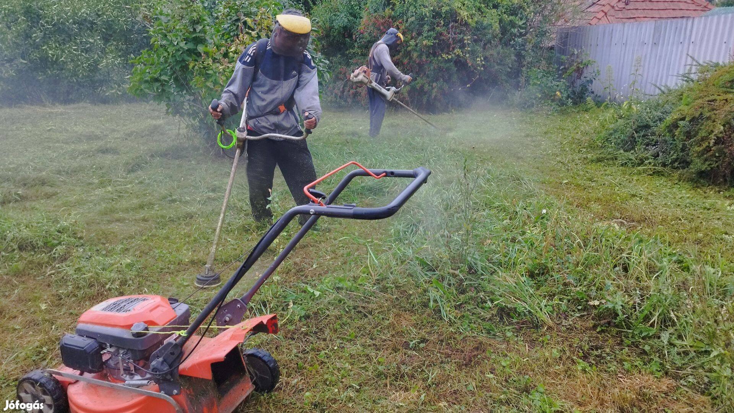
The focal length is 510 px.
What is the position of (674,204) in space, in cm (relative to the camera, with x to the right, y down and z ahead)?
(318, -3, 531)

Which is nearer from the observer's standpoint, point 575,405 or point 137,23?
point 575,405

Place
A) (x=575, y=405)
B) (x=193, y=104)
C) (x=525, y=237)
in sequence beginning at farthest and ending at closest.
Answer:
(x=193, y=104)
(x=525, y=237)
(x=575, y=405)

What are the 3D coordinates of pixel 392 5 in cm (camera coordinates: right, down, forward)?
(57, -459, 1175)

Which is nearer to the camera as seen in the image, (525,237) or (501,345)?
(501,345)

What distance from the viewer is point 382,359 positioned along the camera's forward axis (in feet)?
9.97

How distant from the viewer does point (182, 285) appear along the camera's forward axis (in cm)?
398

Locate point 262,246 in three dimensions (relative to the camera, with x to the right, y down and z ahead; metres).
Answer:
(-0.47, 0.18, 2.30)

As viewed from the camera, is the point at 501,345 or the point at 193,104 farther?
the point at 193,104

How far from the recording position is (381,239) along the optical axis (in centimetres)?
454

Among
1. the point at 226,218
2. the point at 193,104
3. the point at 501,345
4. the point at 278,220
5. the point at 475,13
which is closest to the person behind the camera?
the point at 278,220

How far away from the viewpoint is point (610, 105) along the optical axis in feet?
34.4

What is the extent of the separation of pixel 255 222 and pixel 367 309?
6.21 ft

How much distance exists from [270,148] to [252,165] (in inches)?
8.8

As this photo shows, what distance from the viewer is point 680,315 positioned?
3066mm

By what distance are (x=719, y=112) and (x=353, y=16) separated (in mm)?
8980

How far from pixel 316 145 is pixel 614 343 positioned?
5518mm

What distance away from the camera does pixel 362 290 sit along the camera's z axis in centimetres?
367

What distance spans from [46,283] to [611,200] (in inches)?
211

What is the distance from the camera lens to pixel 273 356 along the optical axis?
3076 millimetres

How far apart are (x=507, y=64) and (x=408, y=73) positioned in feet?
7.47

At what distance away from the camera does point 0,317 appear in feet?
11.8

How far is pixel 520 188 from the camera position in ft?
18.3
